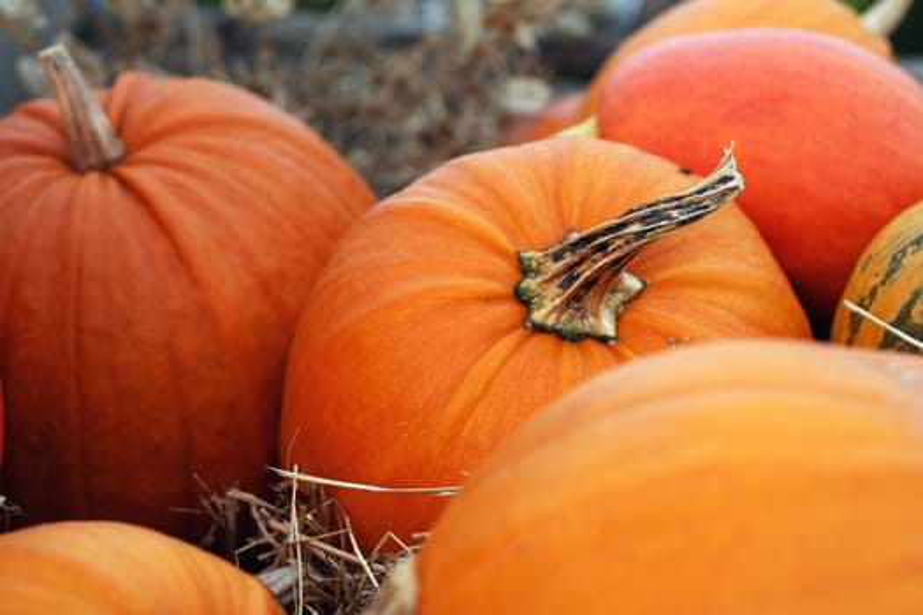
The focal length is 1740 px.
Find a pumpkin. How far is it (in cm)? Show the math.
Position in the image: (507, 311)
Opposite edges: (280, 433), (739, 185)
Size in pixels = sqrt((739 - 280)^2 + (433 - 185)^2) = 522 px
Actual size: about 24.4 cm
Depth = focal length * actual size / size in pixels = 1740 * 24.4 / 522 = 81.3 cm
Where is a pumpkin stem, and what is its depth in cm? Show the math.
Position in the image: (603, 255)
Opposite edges: (526, 322), (735, 167)
Size in pixels = sqrt((735 - 526)^2 + (322 - 167)^2) = 260 px
Actual size: about 11.8 cm
Depth = focal length * actual size / size in pixels = 1740 * 11.8 / 260 = 79.0 cm
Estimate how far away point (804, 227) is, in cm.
91.5
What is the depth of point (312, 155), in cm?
101.5
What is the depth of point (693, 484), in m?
0.57
